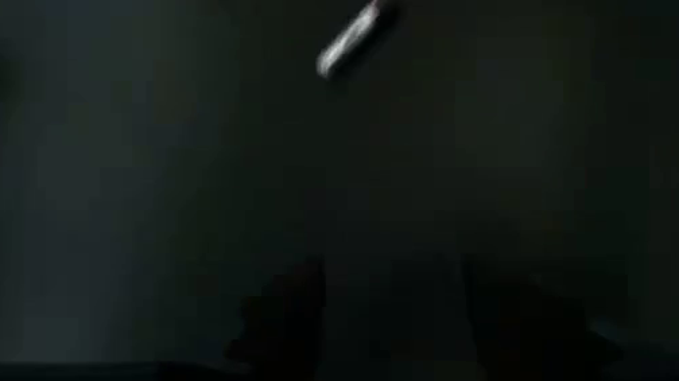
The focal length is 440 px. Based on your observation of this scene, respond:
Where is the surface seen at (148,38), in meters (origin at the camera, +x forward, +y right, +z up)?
(0.235, -0.101, 0.081)

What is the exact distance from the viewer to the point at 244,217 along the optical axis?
206mm

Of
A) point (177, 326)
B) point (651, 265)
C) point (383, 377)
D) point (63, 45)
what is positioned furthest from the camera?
point (63, 45)

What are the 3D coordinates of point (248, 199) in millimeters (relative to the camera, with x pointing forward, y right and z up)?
(207, -43, -5)

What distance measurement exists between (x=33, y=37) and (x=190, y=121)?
126 mm

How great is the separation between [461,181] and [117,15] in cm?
20.6

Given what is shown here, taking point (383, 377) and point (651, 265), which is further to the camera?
point (383, 377)

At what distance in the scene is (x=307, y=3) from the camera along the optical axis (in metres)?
0.210

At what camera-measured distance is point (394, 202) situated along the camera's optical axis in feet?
0.612

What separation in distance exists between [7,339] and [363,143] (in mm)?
221

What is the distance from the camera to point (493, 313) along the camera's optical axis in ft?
0.281

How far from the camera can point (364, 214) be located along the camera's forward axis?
0.622 feet

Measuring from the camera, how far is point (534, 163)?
172mm

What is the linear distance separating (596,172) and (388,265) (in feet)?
0.293

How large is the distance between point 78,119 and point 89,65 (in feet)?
0.101

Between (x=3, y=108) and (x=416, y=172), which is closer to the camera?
(x=416, y=172)

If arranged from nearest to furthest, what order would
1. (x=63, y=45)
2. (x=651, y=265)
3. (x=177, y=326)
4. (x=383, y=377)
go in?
(x=651, y=265) → (x=383, y=377) → (x=177, y=326) → (x=63, y=45)

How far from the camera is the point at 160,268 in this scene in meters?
0.216

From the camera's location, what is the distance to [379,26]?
198 millimetres

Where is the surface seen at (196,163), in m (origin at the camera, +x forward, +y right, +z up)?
(0.217, -0.071, 0.013)

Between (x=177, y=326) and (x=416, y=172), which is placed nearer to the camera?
(x=416, y=172)

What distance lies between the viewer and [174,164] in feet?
0.725

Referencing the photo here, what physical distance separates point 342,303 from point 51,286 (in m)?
0.162
